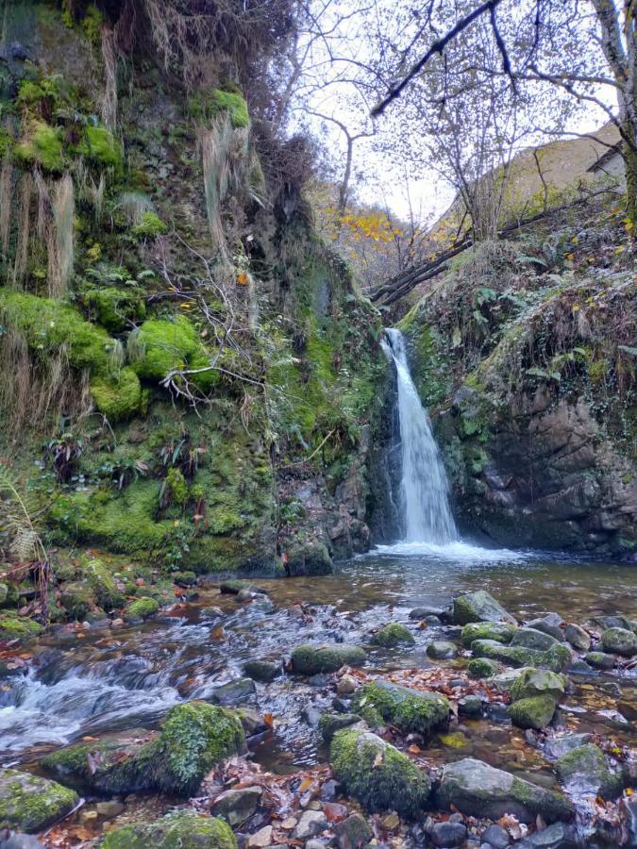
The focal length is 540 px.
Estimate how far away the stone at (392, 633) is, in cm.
425.4
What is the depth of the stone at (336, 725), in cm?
286.7
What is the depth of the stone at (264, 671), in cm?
366.6
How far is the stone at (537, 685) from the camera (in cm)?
315.6
